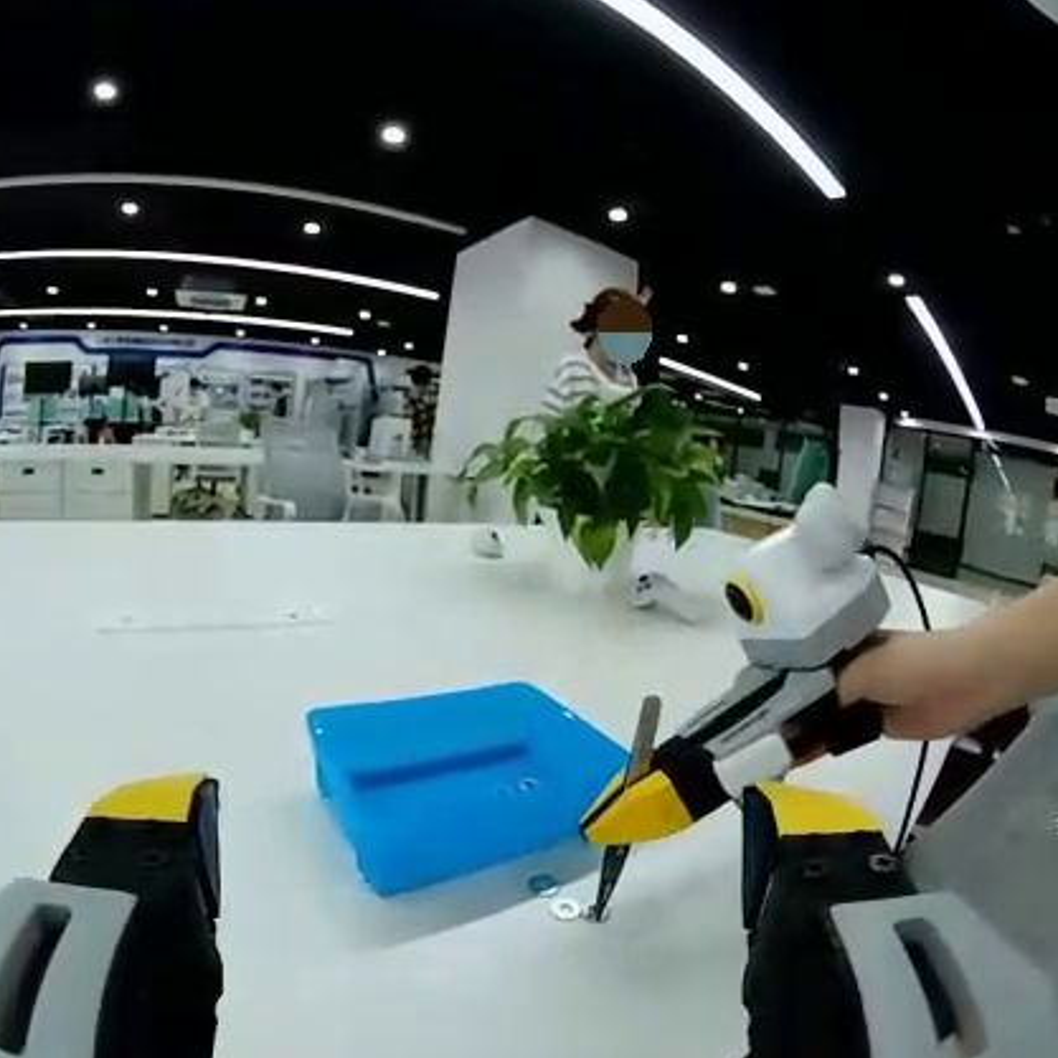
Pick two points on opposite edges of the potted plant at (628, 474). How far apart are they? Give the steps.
Actual size ≈ 33.7 cm
Edge pixels: (512, 506), (713, 451)
Size in the image = sqrt((713 - 512)^2 + (506 - 451)^2) = 208 px
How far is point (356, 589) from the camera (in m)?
0.726
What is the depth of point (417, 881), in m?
0.230
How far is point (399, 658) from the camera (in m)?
0.526
